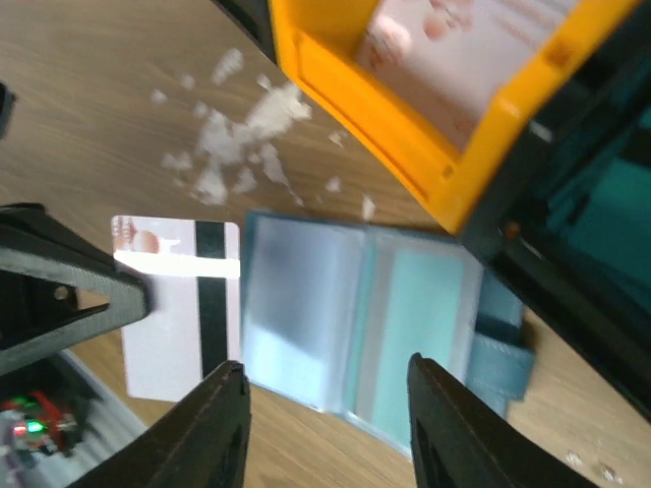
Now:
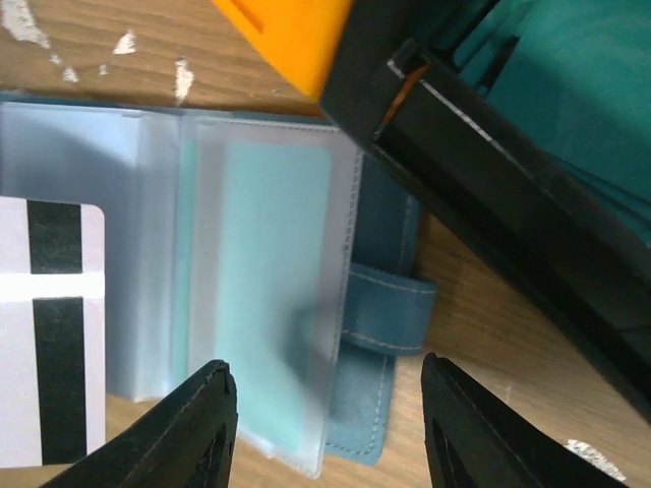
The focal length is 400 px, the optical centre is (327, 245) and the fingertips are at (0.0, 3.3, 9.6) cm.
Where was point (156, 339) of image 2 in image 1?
[336, 369]
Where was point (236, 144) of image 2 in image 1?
[401, 252]
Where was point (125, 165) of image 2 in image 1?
[328, 260]
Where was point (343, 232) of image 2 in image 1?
[469, 312]
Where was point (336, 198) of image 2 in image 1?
[465, 290]
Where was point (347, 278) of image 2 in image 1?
[471, 342]
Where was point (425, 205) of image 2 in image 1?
[521, 302]
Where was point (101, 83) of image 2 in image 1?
[316, 207]
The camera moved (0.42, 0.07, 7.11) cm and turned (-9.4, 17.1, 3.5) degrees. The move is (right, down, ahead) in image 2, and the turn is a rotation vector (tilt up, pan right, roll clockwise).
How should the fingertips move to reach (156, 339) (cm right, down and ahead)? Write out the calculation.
Match in image 1: (336, 369)
Lens distortion: small
Without the rotation = (336, 369) rotated by (9.4, -17.1, -3.5) degrees = (221, 306)
Parallax in x = 221 - 156 = 65 px
Pixels from centre = 221 - 327 = -106 px
Depth = (focal length · move right - pixels from centre · move ahead) / parallax = (400 · 0.42 - (-106) · 7.11) / 65 = (168 - (-753.66)) / 65 = 921.66 / 65 = 14.2 cm
Right of the camera = (x - centre x) · depth / focal length = (156 - 327) · 14.2 / 400 = -6.1 cm
Down from the camera = (y - centre y) · depth / focal length = (339 - 245) · 14.2 / 400 = 3.3 cm
From the fingertips = (right, down, depth) - fingertips = (-6.1, 3.3, 14.2) - (0.0, 3.3, 9.6) = (-6.1, 0.0, 4.6) cm
Would closing now pinch that exact spot? no
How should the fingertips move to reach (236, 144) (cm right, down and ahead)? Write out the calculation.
Match in image 1: (401, 252)
Lens distortion: small
Without the rotation = (401, 252) rotated by (9.4, -17.1, -3.5) degrees = (279, 185)
Parallax in x = 279 - 236 = 43 px
Pixels from centre = 279 - 327 = -48 px
Depth = (focal length · move right - pixels from centre · move ahead) / parallax = (400 · 0.42 - (-48) · 7.11) / 43 = (168 - (-341.28)) / 43 = 509.28 / 43 = 11.8 cm
Right of the camera = (x - centre x) · depth / focal length = (236 - 327) · 11.8 / 400 = -2.7 cm
Down from the camera = (y - centre y) · depth / focal length = (144 - 245) · 11.8 / 400 = -3.0 cm
From the fingertips = (right, down, depth) - fingertips = (-2.7, -3.0, 11.8) - (0.0, 3.3, 9.6) = (-2.7, -6.3, 2.2) cm
Would closing now pinch that exact spot? no
